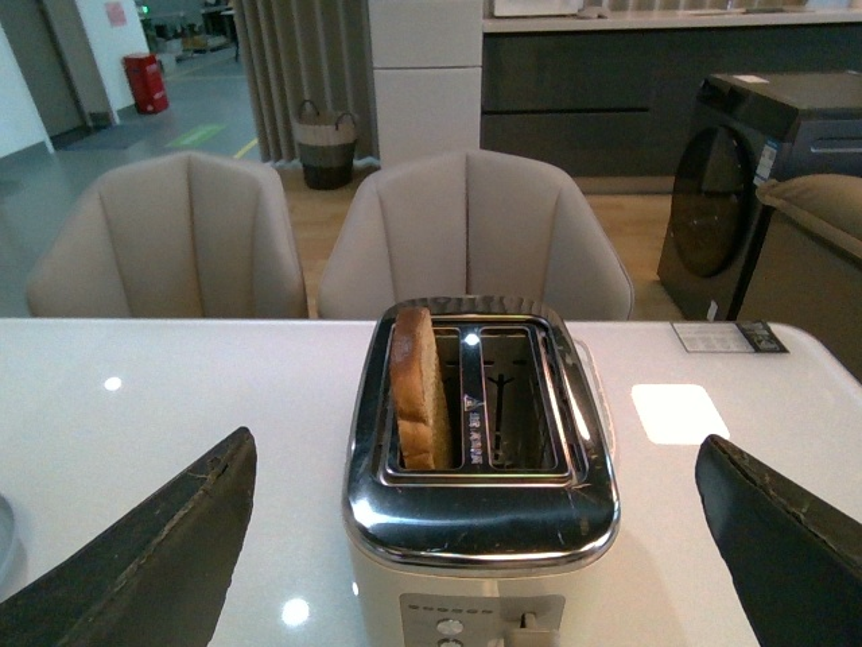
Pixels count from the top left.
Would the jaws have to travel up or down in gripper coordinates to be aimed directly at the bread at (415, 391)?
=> down
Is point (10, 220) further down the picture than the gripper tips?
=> no
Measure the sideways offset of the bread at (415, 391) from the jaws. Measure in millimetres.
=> 17 mm to the left
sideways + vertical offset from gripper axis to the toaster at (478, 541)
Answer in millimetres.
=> 15 mm to the right / 146 mm down
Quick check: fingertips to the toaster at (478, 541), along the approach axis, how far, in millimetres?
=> 95 mm
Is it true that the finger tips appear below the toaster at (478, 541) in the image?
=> no
